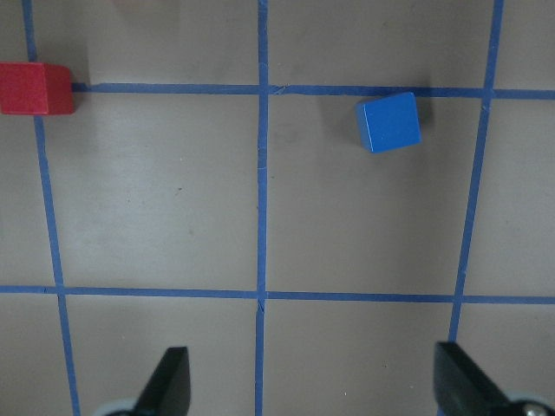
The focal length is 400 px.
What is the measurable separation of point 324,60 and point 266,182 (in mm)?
143

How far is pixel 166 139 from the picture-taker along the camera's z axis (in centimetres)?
44.3

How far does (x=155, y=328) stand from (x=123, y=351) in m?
0.06

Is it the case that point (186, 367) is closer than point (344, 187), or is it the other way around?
point (186, 367)

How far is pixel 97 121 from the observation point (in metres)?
0.44

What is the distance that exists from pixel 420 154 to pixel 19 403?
1.984ft

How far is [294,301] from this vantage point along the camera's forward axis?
1.611 feet

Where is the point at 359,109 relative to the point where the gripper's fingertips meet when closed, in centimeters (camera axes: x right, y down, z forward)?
(6.8, -15.6, 24.4)

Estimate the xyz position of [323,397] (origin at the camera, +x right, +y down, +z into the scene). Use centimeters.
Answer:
(5.8, 24.7, 52.6)

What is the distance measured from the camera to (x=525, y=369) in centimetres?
51.0

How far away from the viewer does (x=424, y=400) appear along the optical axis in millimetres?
524

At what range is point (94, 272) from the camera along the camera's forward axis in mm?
485

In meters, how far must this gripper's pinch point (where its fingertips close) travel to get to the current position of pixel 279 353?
0.37

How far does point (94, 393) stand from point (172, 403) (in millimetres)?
496

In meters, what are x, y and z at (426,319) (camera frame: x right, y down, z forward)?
(0.180, 0.137, 0.494)

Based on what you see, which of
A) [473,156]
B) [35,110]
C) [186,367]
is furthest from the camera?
[473,156]

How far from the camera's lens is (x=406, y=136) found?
390mm

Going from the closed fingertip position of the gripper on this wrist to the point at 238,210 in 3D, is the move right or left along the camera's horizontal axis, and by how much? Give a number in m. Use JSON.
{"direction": "left", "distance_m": 0.059}

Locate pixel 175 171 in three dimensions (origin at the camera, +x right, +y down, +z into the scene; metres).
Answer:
(-0.116, -0.041, 0.452)

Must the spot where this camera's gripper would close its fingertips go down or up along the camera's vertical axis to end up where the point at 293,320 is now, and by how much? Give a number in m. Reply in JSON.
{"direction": "down", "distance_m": 0.081}

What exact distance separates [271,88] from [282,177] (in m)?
0.10

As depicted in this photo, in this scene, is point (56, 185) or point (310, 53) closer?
point (310, 53)

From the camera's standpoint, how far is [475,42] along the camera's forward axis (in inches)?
16.24

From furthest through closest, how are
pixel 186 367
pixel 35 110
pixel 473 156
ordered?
pixel 473 156, pixel 35 110, pixel 186 367

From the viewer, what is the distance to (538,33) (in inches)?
16.10

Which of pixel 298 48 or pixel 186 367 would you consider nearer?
pixel 186 367

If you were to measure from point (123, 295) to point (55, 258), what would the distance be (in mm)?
90
